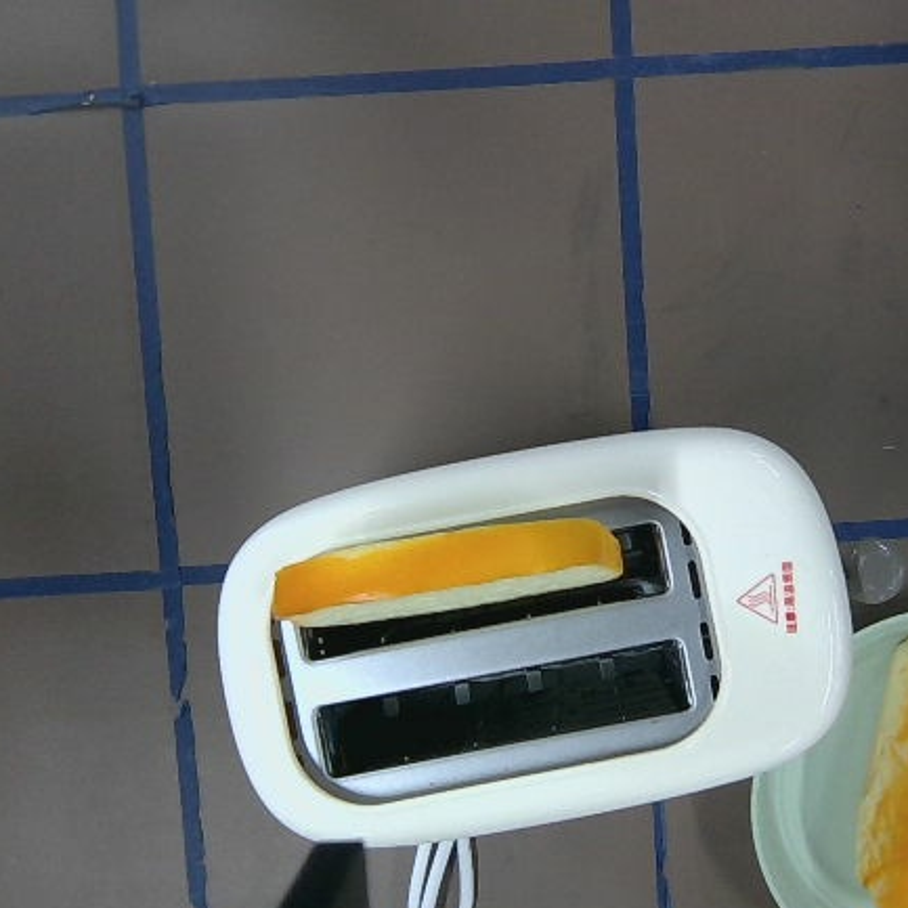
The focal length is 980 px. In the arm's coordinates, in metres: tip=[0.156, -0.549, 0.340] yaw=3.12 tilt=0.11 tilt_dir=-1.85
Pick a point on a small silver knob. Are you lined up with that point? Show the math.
Small silver knob: at (875, 563)
Where the gripper would land: (607, 661)
Offset right in the picture ≈ 0.100 m
Offset up in the picture ≈ 0.031 m
Picture right, in the arm's axes = (cos(yaw), sin(yaw)) = (cos(3.12), sin(3.12)) = (-1.000, 0.022)
Picture up, in the arm's axes = (-sin(yaw), cos(yaw)) = (-0.022, -1.000)
Move = offset right × picture right + offset up × picture up = 0.100 × (-1.000, 0.022) + 0.031 × (-0.022, -1.000) = (-0.101, -0.029) m
Target = tip + move = (0.156, -0.549) + (-0.101, -0.029) = (0.055, -0.578) m
Length of the move = √((-0.101)² + (-0.029)²) = 0.105 m
Lined up (within 0.02 m)? 0.105 ≥ 0.02, so no
